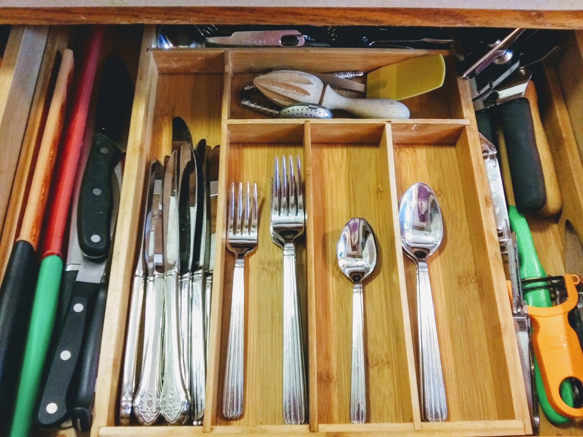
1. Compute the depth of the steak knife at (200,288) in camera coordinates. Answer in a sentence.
The camera is separated from the steak knife at (200,288) by 44.0 centimetres.
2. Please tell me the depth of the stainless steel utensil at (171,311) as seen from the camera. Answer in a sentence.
The distance between the lens and the stainless steel utensil at (171,311) is 42.2 centimetres.
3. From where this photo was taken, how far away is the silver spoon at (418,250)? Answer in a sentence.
From where the picture was taken, the silver spoon at (418,250) is about 45.9 centimetres away.
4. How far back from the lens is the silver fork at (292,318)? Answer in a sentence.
From where the picture was taken, the silver fork at (292,318) is about 42.8 centimetres away.
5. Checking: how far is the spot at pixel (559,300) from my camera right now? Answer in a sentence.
Measured from the camera, the spot at pixel (559,300) is 43.5 centimetres away.
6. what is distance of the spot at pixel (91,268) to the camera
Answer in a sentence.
Measured from the camera, the spot at pixel (91,268) is 42.8 centimetres away.
